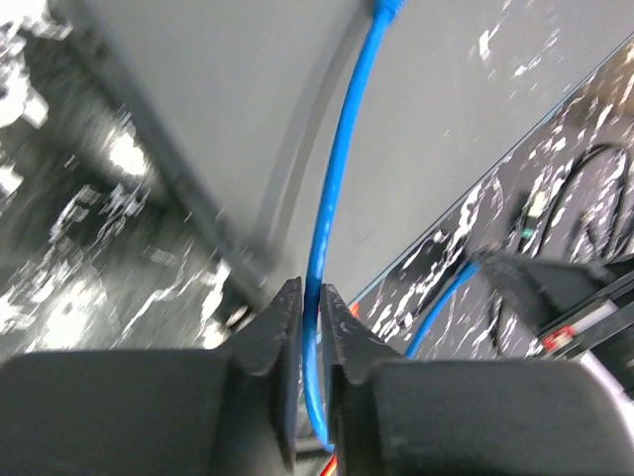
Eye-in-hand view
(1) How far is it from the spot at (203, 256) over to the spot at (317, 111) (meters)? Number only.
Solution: 0.087
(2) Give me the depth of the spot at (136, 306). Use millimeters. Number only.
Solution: 173
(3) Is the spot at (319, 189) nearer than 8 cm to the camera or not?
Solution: No
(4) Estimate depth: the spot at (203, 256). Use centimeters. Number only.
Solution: 18.5
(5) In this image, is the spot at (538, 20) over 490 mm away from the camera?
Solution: No
